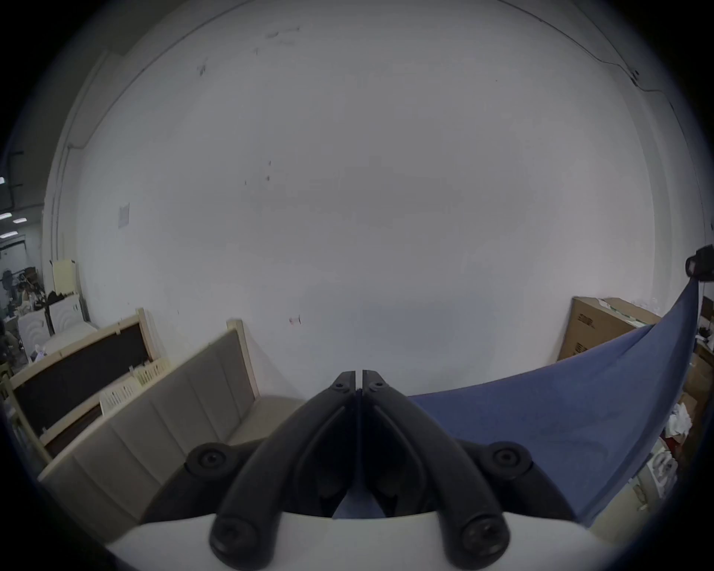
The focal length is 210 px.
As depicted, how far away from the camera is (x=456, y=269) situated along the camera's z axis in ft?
2.23

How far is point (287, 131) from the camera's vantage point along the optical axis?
630 mm

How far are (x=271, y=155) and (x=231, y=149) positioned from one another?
221 millimetres

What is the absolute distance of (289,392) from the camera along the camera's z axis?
0.87 m

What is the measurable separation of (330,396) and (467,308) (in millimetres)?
746

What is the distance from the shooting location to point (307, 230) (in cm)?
70.8

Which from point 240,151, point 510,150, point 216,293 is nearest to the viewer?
point 510,150

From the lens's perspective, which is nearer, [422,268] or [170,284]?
[422,268]

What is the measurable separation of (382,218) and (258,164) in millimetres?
523

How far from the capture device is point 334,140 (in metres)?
0.62

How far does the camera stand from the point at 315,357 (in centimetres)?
81.4

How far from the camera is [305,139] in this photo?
633 mm

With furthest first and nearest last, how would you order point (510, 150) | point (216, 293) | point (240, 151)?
point (216, 293), point (240, 151), point (510, 150)

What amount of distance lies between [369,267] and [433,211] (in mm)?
287

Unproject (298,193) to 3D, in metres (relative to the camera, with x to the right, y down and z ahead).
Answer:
(-0.209, -0.328, 0.682)

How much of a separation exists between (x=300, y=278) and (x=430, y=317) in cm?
48.9

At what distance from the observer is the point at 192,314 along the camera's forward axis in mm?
859

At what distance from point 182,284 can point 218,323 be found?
0.30 meters

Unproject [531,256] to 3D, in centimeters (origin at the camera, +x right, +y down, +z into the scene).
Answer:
(66.7, -11.6, 62.7)

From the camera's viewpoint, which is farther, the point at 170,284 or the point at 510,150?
the point at 170,284

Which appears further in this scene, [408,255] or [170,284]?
[170,284]

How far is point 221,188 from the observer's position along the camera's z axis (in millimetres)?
706

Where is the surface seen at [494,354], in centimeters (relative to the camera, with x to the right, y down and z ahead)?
(56.4, 28.2, 72.8)
